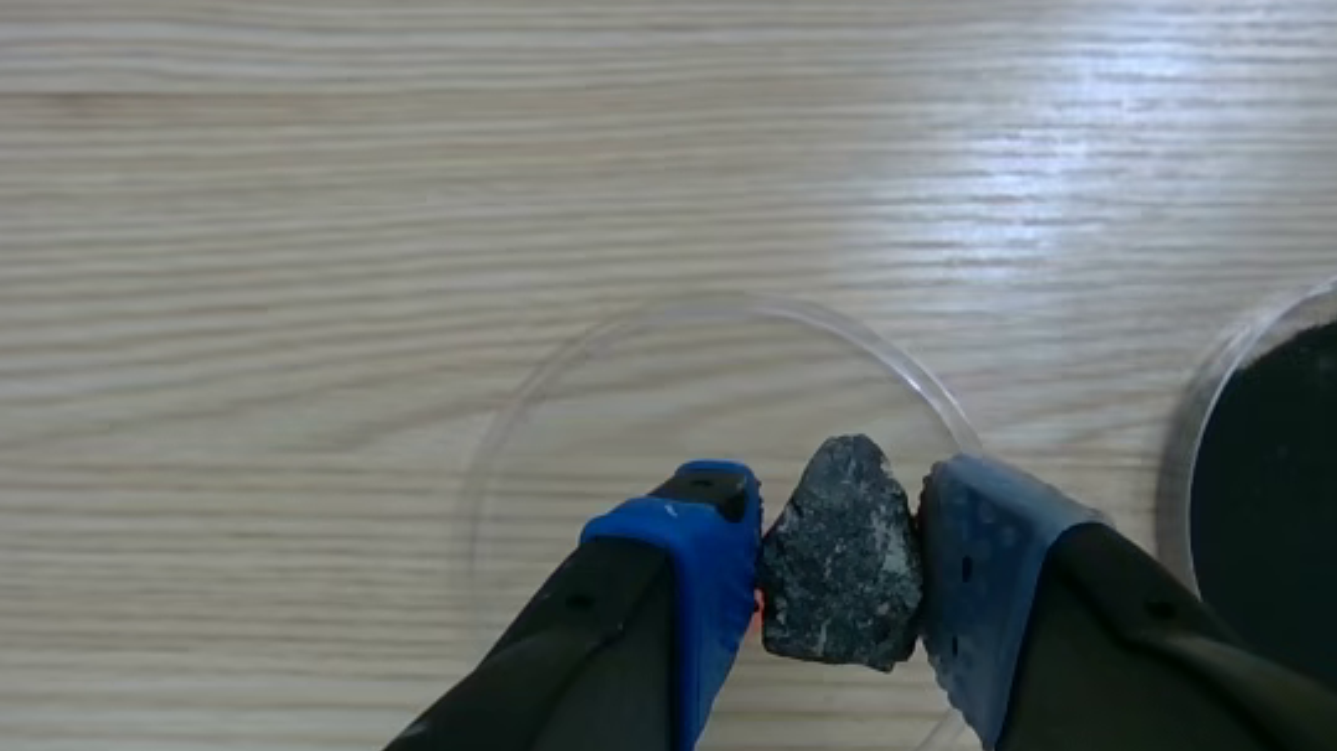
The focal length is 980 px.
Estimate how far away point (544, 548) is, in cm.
17.0
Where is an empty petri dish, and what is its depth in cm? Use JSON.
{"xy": [549, 420], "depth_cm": 17.0}
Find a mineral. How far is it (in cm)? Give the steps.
Location: (842, 539)
Edges: (832, 662), (850, 434)
Apparent span = sqrt((850 - 832)^2 + (662 - 434)^2) = 229 px
Actual span: about 3.3 cm
Distance = focal length * actual span / apparent span = 980 * 3.3 / 229 = 14.1 cm
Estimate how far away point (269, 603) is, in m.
0.170
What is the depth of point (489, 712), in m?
0.083
